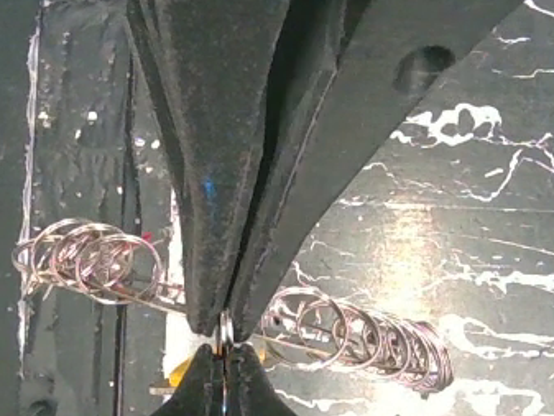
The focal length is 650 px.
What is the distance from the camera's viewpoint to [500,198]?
407mm

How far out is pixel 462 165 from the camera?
41.0 centimetres

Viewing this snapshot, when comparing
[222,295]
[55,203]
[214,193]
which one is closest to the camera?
[214,193]

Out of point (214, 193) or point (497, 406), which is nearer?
point (214, 193)

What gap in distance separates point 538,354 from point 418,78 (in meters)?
0.346

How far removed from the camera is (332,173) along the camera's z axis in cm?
11.0

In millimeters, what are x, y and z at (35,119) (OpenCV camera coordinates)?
(-160, -59, 425)

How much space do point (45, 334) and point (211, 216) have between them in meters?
0.337

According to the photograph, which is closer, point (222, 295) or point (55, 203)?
point (222, 295)

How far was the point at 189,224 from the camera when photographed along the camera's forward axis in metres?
0.121

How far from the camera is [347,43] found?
9.0cm

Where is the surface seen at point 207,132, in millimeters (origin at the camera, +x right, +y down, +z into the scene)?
(-11, -12, 102)

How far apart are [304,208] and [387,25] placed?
0.038m

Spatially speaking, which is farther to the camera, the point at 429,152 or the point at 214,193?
the point at 429,152

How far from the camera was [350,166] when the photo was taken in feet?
0.361

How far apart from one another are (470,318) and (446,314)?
1.5cm

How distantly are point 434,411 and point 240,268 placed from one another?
1.006 feet

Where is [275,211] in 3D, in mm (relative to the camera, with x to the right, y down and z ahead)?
(0, 1, 115)

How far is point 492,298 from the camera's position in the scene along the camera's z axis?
400 mm

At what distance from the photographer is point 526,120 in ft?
1.351

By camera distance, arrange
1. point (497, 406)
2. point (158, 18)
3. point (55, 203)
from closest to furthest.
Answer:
point (158, 18) → point (497, 406) → point (55, 203)

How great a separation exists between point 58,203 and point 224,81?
13.85 inches

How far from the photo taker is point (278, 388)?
0.398 m
